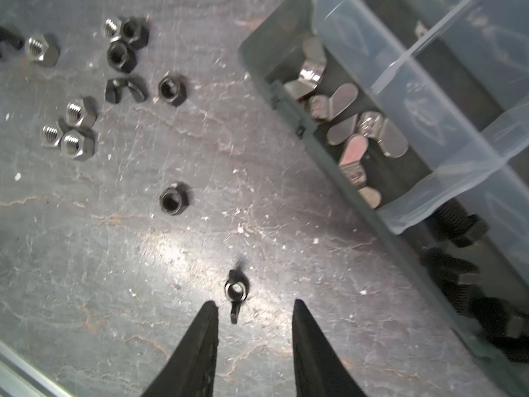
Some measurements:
> To put the black hex nut seen at column 133, row 33 on the opposite side of the small silver nut seen at column 41, row 50 in the camera's view, should it be moved right or left?
Left
> Would shifting the gripper slightly leftward, as seen by the camera, bring it nearer to the black hex nut seen at column 133, row 33?
Yes
> To reach the large silver nut seen at column 80, row 113 from the image centre, should the gripper move towards or away from the image's left edge?
Towards
